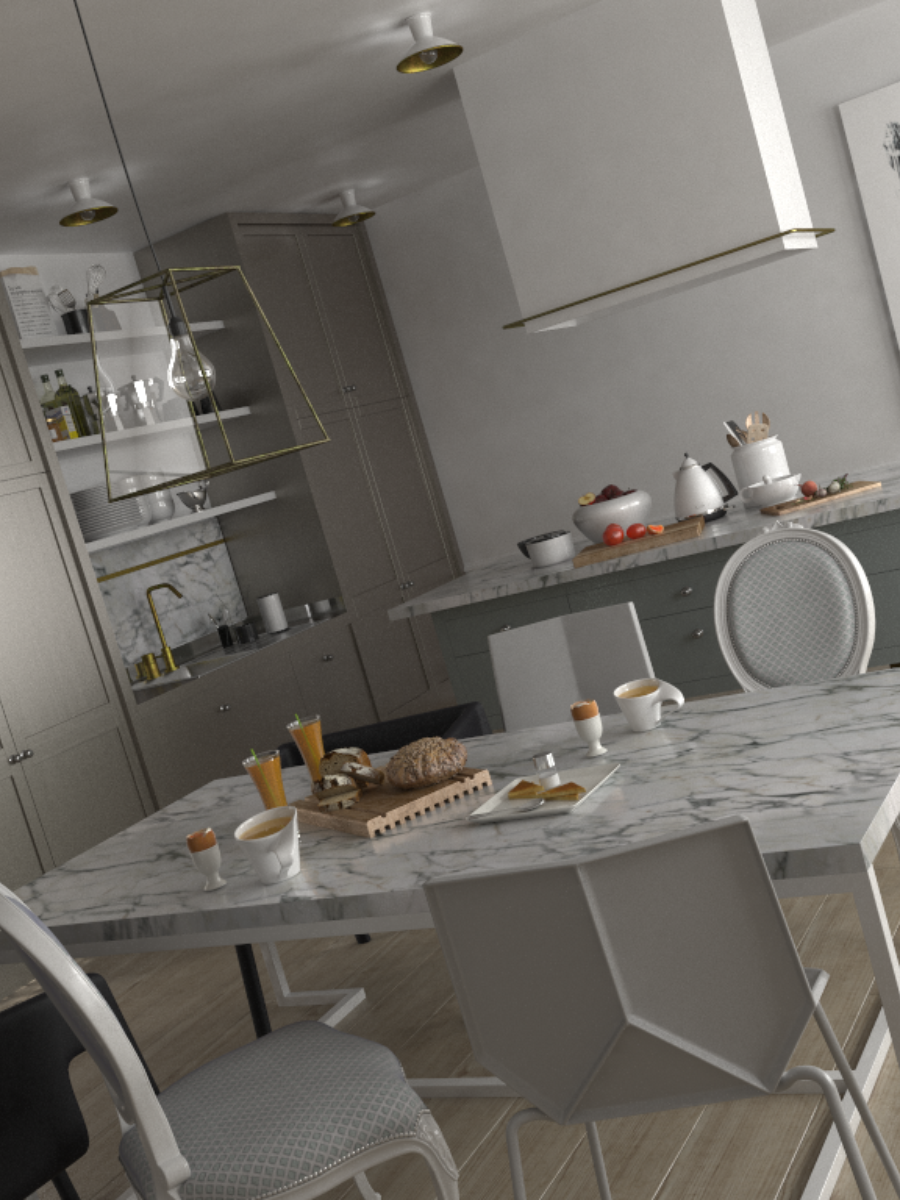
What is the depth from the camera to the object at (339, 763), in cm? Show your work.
Edges: (319, 766), (371, 766)
Actual span across the line of sight ~ 10.2 cm
Apparent span = 371 - 319 = 52 px
Focal length ~ 1390 px
Distance = focal length * actual span / apparent span = 1390 * 10.2 / 52 = 272.7 cm
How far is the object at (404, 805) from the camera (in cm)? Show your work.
Edges: (300, 823), (493, 788)
Actual span across the line of sight ~ 37.1 cm
Apparent span = sqrt((493 - 300)**2 + (823 - 788)**2) = 196 px
Distance = focal length * actual span / apparent span = 1390 * 37.1 / 196 = 263.1 cm
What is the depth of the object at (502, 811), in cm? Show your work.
Edges: (472, 811), (539, 809)
Actual span across the line of sight ~ 11.0 cm
Apparent span = sqrt((539 - 472)**2 + (811 - 809)**2) = 67 px
Distance = focal length * actual span / apparent span = 1390 * 11.0 / 67 = 228.2 cm
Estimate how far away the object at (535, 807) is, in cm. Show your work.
Edges: (469, 818), (619, 765)
Actual span across the line of sight ~ 26.7 cm
Apparent span = sqrt((619 - 469)**2 + (818 - 765)**2) = 159 px
Distance = focal length * actual span / apparent span = 1390 * 26.7 / 159 = 233.4 cm
